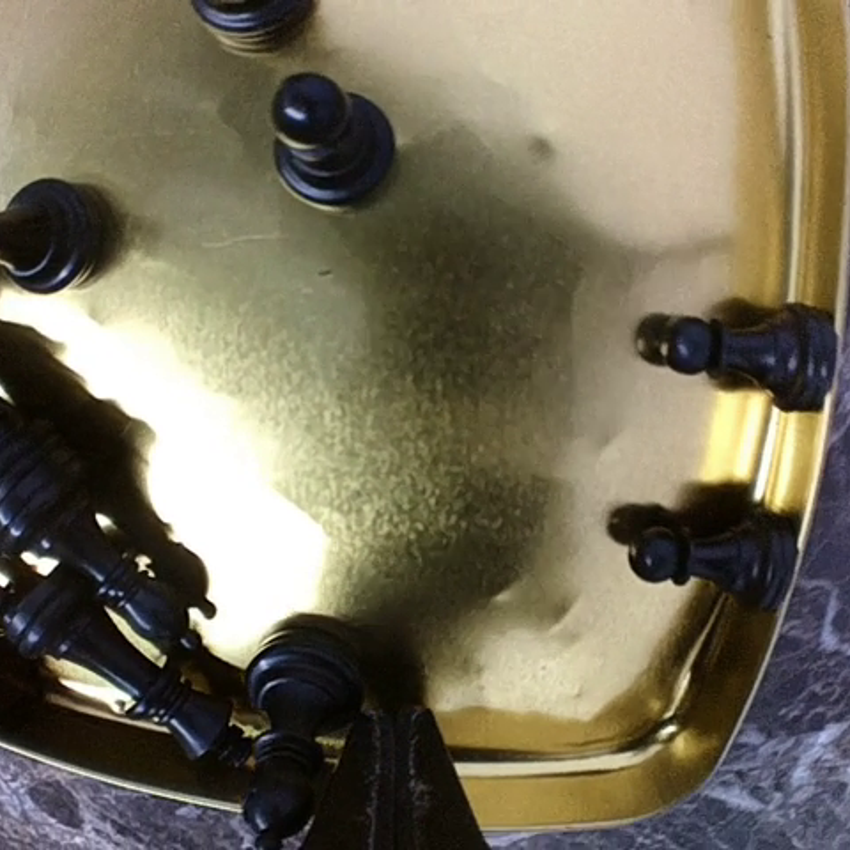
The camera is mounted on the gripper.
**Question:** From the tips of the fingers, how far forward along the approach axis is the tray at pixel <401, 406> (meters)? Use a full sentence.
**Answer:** Along the gripper's pointing direction, the tray at pixel <401, 406> lies ahead of the fingertips by 0.018 m.

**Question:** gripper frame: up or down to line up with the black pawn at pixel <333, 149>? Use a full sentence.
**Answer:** In the gripper frame, the vertical direction toward the black pawn at pixel <333, 149> is up.

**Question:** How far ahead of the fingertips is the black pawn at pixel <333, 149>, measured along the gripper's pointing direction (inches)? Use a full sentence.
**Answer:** Along the tool axis, the black pawn at pixel <333, 149> sits beyond the tool tip by 0.6 in.

